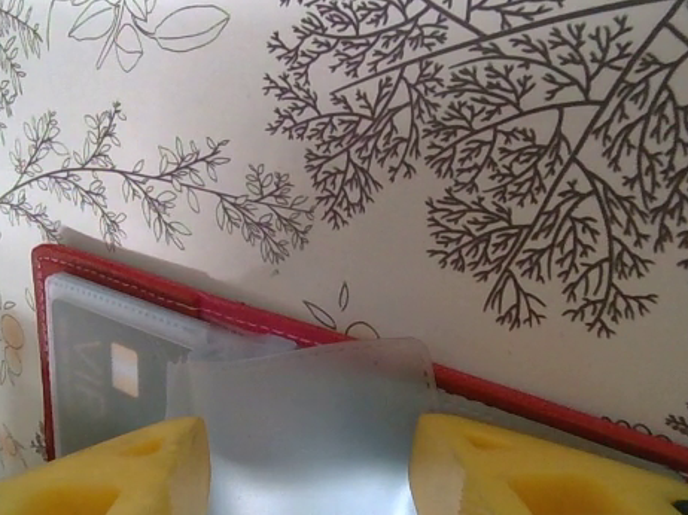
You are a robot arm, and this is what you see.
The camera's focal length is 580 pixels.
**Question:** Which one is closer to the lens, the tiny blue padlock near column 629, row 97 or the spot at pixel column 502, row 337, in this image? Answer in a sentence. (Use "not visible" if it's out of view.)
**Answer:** not visible

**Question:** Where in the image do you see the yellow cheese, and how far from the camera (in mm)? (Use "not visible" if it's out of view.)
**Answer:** not visible

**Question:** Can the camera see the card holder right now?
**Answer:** yes

